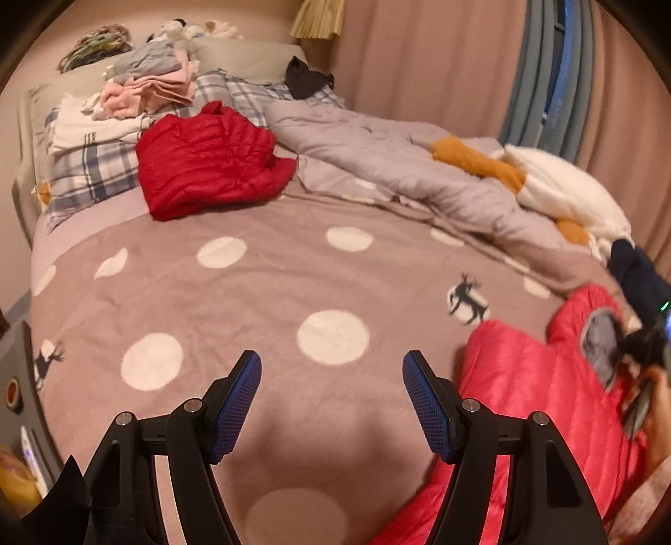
the polka-dot bedspread located at (252, 302) depth value (centimetres) = 26
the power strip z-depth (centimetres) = Can't see any power strip.
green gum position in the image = No green gum visible.
